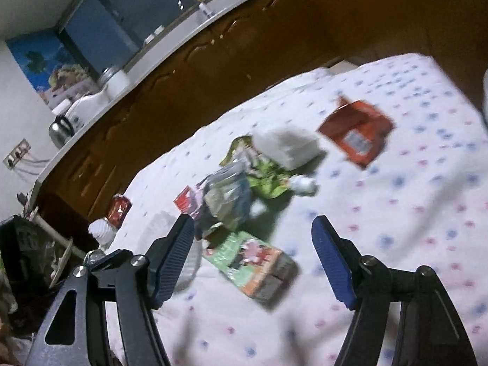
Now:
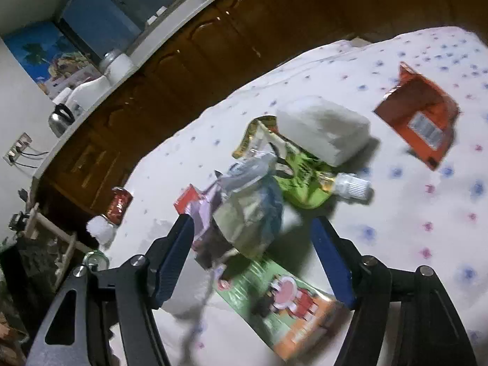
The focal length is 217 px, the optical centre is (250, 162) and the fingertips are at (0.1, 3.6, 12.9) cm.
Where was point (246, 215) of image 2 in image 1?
[225, 197]
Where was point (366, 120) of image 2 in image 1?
[314, 137]
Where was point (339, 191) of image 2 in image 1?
[293, 187]
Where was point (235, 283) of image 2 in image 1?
[218, 249]
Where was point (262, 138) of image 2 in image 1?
[242, 151]
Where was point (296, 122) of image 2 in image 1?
[265, 140]
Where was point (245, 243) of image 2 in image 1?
[225, 216]
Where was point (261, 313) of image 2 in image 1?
[235, 267]
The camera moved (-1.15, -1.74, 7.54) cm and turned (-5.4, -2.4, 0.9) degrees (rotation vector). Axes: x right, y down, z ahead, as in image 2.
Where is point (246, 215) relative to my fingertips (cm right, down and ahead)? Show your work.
In image 1: (225, 197)
Lens distortion: small
Corrected for the turn = (225, 197) rotated by (5.4, 2.4, -0.9) degrees = (235, 176)
Parallax in y = 176 - 215 = -39 px
Pixels from centre = 176 - 162 = 14 px
Depth = (focal length · move down - pixels from centre · move ahead) / parallax = (217 · (-1.74) - 14 · 7.54) / (-39) = (-377.58 - 105.56) / (-39) = -483.14 / (-39) = 12.4 cm
Right of the camera = (x - centre x) · depth / focal length = (246 - 250) · 12.4 / 217 = -0.2 cm
Down from the camera = (y - centre y) · depth / focal length = (215 - 162) · 12.4 / 217 = 3.0 cm
From the fingertips = (right, down, depth) - fingertips = (-0.2, 3.0, 12.4) - (0.1, 3.6, 12.9) = (-0.3, -0.6, -0.5) cm
Is that point where the fingertips would close? yes
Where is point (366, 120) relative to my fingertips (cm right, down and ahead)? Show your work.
In image 1: (314, 137)
Lens distortion: too large to triangulate
Estimated depth ≈ 16.0 cm
Right of the camera ≈ 9.7 cm
Down from the camera ≈ -3.5 cm
From the fingertips = (right, down, depth) - fingertips = (9.7, -3.5, 16.0) - (0.1, 3.6, 12.9) = (9.6, -7.1, 3.1) cm
Is that point where the fingertips would close? no
